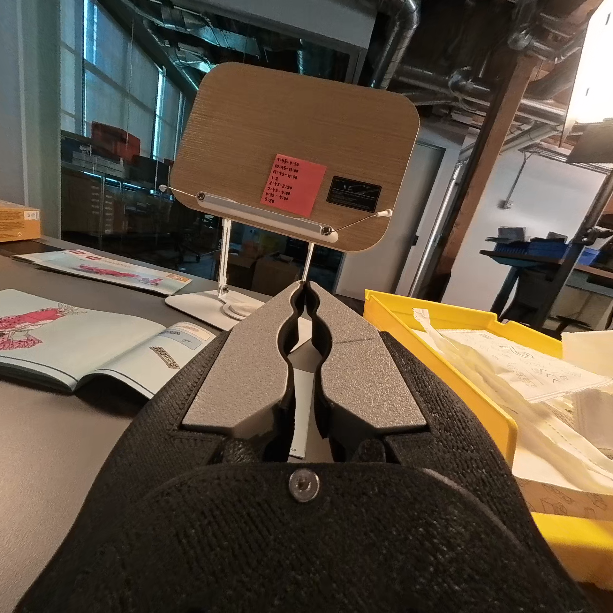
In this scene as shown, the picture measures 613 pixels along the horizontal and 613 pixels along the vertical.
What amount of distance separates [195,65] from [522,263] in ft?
16.48

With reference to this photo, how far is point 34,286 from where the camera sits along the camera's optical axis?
336 millimetres

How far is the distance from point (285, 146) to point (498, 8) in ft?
11.55

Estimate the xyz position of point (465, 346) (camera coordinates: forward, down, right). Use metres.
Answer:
(0.235, 0.037, 0.145)

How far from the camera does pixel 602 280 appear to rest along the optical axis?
64.34 inches

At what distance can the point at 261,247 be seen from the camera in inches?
132.44

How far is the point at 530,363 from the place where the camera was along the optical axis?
0.22 meters

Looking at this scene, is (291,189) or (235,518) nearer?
(235,518)

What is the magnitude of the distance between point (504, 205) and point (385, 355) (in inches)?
216.31

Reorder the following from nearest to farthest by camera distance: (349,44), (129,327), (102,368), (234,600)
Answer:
(234,600) → (102,368) → (129,327) → (349,44)

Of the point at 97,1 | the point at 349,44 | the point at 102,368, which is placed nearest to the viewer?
the point at 102,368

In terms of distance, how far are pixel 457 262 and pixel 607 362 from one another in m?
4.69

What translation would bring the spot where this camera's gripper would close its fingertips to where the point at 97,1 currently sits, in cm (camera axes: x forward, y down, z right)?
(296.3, -368.2, -253.5)

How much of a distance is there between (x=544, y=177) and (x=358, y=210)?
5638 millimetres

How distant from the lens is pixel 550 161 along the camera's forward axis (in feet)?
13.27

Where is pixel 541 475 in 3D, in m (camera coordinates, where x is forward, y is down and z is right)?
(0.148, 0.097, 0.136)

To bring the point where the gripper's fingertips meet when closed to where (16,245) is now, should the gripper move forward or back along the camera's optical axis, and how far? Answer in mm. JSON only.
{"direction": "forward", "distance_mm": 310}

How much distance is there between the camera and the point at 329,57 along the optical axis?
3104 millimetres

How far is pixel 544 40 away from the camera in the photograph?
2.04 meters

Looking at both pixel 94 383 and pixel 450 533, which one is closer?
pixel 450 533

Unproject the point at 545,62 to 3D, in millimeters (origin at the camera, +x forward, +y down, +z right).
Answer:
(2185, -2077, 2031)

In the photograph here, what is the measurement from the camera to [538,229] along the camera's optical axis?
14.177 ft

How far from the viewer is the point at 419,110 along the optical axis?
340.1 centimetres

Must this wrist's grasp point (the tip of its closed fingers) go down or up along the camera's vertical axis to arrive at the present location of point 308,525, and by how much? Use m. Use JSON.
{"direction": "down", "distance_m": 0.052}

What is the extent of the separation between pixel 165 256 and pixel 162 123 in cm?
307.5

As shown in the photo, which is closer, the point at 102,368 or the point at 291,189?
the point at 102,368

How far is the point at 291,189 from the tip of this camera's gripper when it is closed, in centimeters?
27.2
